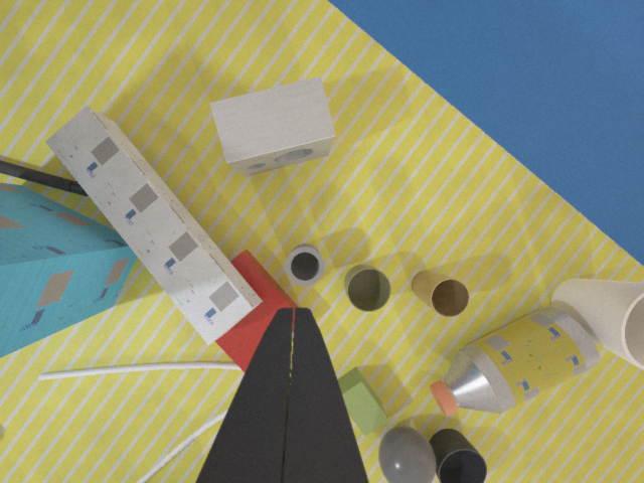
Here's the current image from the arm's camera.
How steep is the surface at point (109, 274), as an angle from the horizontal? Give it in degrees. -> 90 deg.
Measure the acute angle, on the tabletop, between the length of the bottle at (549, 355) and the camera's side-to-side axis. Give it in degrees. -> 26 deg.
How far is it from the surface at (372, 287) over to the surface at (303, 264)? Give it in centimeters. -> 7.7cm.
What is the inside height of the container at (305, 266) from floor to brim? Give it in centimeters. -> 4.2cm.
